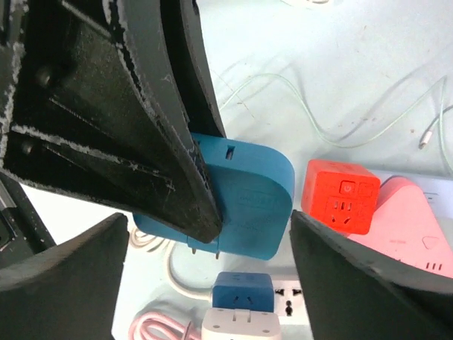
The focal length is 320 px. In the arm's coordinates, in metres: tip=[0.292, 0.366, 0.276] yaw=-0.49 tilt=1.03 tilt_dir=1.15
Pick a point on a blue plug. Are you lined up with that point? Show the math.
Blue plug: pixel (243, 290)
Where the gripper would land if it went straight down: (208, 217)
Offset right in the picture ≈ 0.012 m
Offset up in the picture ≈ -0.066 m
Picture right, in the arm's axes = (cos(yaw), sin(yaw)) = (cos(-0.49), sin(-0.49)) = (0.882, -0.471)
Picture up, in the arm's axes = (-sin(yaw), cos(yaw)) = (0.471, 0.882)
Move = offset right × picture right + offset up × picture up = 0.012 × (0.882, -0.471) + (-0.066) × (0.471, 0.882) = (-0.021, -0.064) m
New position = tip + move = (0.292, 0.366) + (-0.021, -0.064) = (0.271, 0.302) m
Length of the move = √((-0.021)² + (-0.064)²) = 0.067 m
Lined up (within 0.02 m)? 0.067 ≥ 0.02, so no
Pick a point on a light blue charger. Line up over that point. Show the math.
Light blue charger: pixel (252, 173)
Where the gripper would land if it went straight down: (208, 217)
Offset right in the picture ≈ 0.020 m
Offset up in the picture ≈ 0.014 m
Picture right, in the arm's axes = (cos(yaw), sin(yaw)) = (cos(-0.49), sin(-0.49)) = (0.882, -0.471)
Picture up, in the arm's axes = (-sin(yaw), cos(yaw)) = (0.471, 0.882)
Move = offset right × picture right + offset up × picture up = 0.020 × (0.882, -0.471) + 0.014 × (0.471, 0.882) = (0.024, 0.003) m
New position = tip + move = (0.292, 0.366) + (0.024, 0.003) = (0.316, 0.369) m
Length of the move = √(0.024² + 0.003²) = 0.024 m
Lined up before moving (within 0.02 m)? 0.024 ≥ 0.02, so no
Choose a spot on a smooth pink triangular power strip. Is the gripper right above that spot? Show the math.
Smooth pink triangular power strip: pixel (405, 235)
Where the gripper would land if it went straight down: (208, 217)
Offset right in the picture ≈ 0.183 m
Offset up in the picture ≈ -0.016 m
Picture right, in the arm's axes = (cos(yaw), sin(yaw)) = (cos(-0.49), sin(-0.49)) = (0.882, -0.471)
Picture up, in the arm's axes = (-sin(yaw), cos(yaw)) = (0.471, 0.882)
Move = offset right × picture right + offset up × picture up = 0.183 × (0.882, -0.471) + (-0.016) × (0.471, 0.882) = (0.154, -0.100) m
New position = tip + move = (0.292, 0.366) + (0.154, -0.100) = (0.446, 0.266) m
Length of the move = √(0.154² + (-0.100)²) = 0.184 m
Lined up (within 0.02 m)? 0.184 ≥ 0.02, so no
